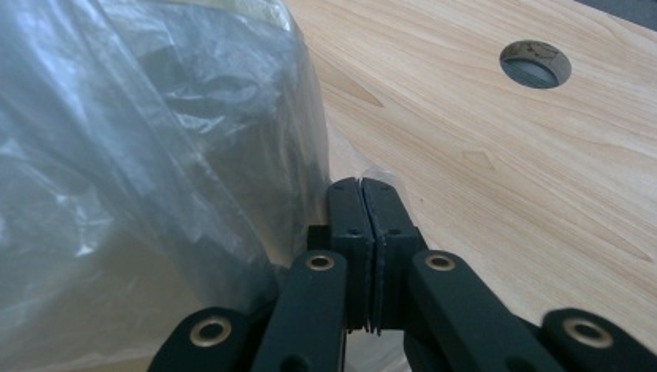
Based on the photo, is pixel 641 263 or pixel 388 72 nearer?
pixel 641 263

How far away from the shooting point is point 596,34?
26.2 centimetres

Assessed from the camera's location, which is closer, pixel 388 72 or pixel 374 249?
pixel 374 249

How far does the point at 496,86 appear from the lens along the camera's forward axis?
24.4 cm

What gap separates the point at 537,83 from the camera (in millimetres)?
246

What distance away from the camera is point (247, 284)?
8.1cm

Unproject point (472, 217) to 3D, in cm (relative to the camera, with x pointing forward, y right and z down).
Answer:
(20.0, 8.4, 1.8)

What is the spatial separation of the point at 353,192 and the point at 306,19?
0.232 m

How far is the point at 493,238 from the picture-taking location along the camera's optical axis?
19.3cm

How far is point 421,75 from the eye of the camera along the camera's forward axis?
0.829 ft

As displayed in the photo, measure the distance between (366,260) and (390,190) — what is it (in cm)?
3.3

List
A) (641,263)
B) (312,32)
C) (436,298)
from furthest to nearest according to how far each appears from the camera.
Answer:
1. (312,32)
2. (641,263)
3. (436,298)

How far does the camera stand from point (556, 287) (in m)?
0.179

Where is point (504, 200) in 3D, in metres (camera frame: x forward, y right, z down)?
(0.204, 0.104, 0.009)

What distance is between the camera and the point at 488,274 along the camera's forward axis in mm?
185

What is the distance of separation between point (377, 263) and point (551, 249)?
15.6 cm

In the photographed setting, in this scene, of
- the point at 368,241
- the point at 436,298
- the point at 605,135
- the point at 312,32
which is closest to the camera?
the point at 436,298

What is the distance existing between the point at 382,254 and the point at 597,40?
11.48 inches

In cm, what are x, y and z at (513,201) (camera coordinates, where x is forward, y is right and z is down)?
(20.3, 11.0, 0.9)

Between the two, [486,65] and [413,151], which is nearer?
[413,151]

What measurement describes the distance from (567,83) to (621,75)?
39mm

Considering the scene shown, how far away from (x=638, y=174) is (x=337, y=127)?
0.186 meters

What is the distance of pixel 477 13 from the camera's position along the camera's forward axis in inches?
11.03
